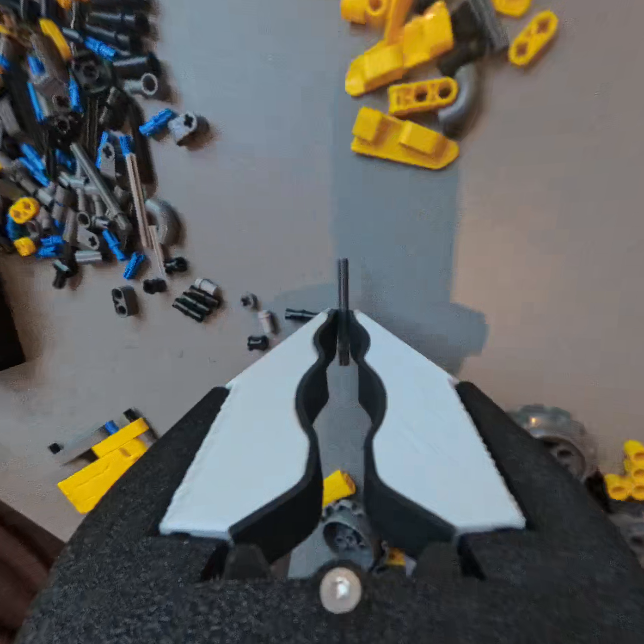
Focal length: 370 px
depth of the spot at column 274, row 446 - 77 millimeters
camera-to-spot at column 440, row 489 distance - 66 millimeters
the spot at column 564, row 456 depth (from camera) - 144 millimeters
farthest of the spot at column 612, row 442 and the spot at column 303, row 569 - The spot at column 303, row 569
